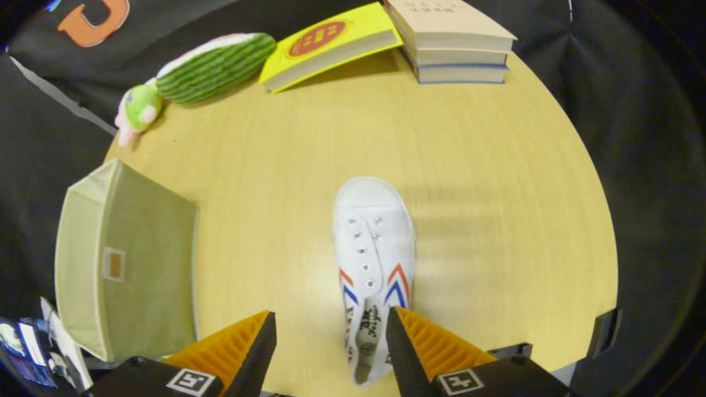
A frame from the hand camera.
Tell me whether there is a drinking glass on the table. No, there is no drinking glass on the table.
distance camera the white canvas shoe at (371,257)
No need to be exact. Along the camera's viewing axis, the white canvas shoe at (371,257) is 237 mm out.
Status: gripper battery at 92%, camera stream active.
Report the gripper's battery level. 92%
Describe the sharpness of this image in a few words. Slightly soft and grainy.
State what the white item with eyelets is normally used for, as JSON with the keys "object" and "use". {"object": "shoe", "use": "worn on the foot for walking"}
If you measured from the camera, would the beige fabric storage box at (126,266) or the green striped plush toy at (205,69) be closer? Of the beige fabric storage box at (126,266) and the green striped plush toy at (205,69), the one in front from the camera's view is the beige fabric storage box.
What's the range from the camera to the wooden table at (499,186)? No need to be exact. In camera coordinates, the wooden table at (499,186) has a depth of 292 mm.
